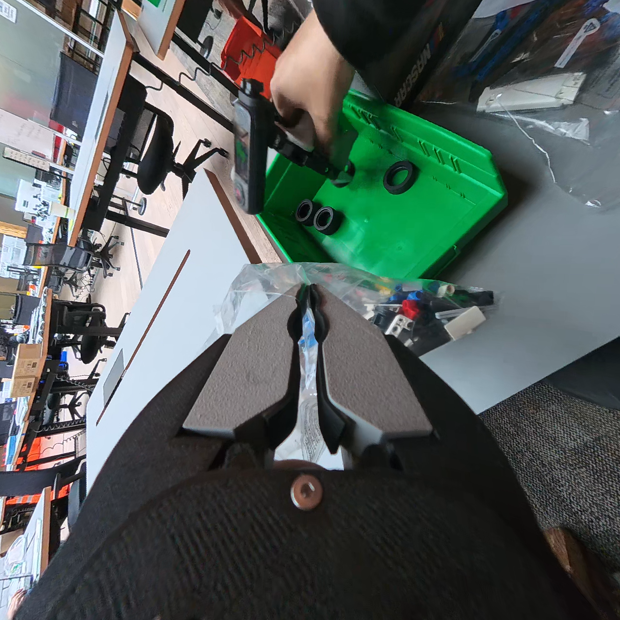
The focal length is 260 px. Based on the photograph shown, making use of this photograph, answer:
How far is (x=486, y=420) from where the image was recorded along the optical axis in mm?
845

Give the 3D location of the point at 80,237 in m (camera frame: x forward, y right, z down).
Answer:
(3.702, -3.258, -1.030)

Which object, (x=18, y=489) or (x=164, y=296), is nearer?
(x=164, y=296)

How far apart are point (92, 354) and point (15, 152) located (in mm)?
2206

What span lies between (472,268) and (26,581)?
9.510 feet

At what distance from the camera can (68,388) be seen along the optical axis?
9.690 feet

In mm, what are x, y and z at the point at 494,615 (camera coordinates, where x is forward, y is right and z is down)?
(37, 26, 43)

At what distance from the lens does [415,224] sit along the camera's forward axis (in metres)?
0.353

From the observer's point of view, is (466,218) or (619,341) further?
(619,341)

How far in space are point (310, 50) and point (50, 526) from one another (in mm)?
2746

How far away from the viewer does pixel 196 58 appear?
4.991 feet

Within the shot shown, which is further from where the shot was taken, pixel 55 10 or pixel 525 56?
pixel 55 10

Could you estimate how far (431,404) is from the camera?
0.070 meters

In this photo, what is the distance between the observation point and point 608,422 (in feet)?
2.211

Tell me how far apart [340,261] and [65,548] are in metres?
0.412

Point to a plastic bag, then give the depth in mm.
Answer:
(268, 285), 163 mm

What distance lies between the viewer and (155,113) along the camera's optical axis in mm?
1943

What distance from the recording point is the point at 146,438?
62mm
